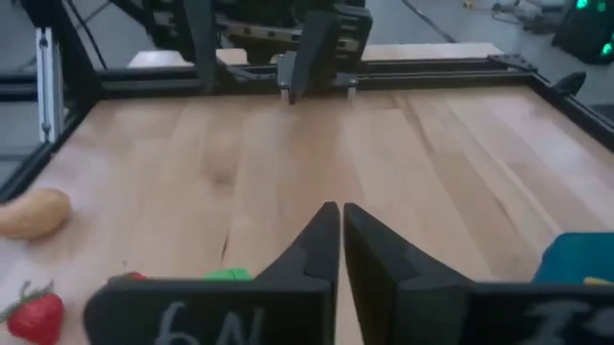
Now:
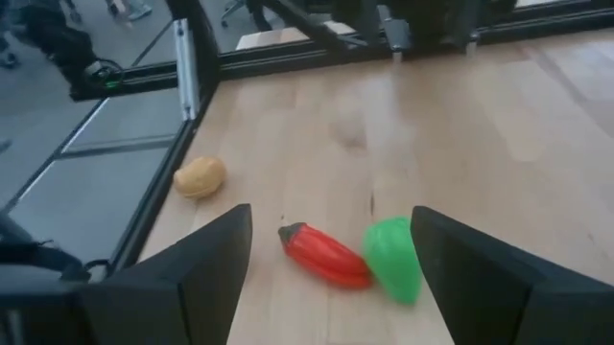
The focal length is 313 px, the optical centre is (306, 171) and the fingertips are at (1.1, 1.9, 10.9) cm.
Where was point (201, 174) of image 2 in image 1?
[32, 213]
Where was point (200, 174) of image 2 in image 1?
[31, 213]
